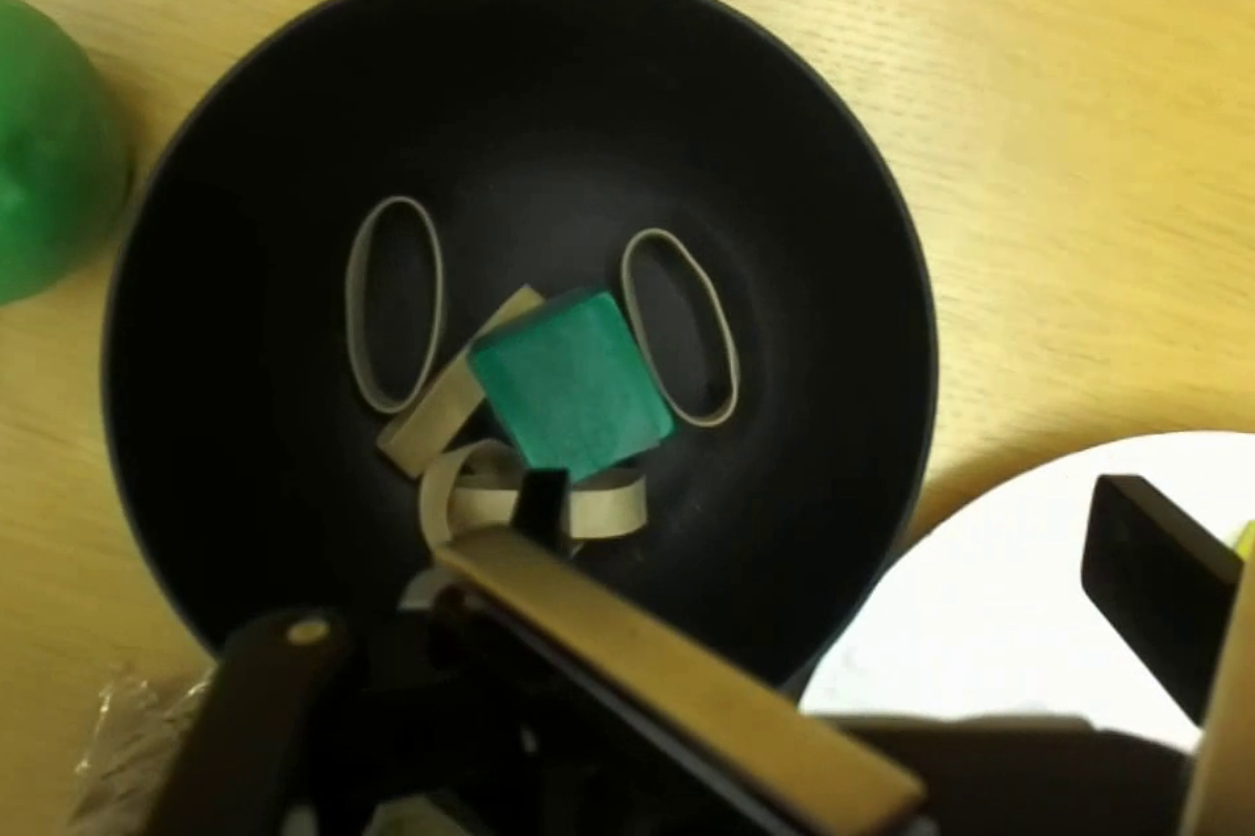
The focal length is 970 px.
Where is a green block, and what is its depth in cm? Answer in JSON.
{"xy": [561, 373], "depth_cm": 23.0}
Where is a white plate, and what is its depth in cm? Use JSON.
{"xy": [977, 636], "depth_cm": 26.4}
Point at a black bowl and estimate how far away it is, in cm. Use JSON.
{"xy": [537, 90], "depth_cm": 23.5}
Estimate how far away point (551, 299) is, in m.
0.253
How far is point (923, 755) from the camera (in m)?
0.085
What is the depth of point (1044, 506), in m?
0.254
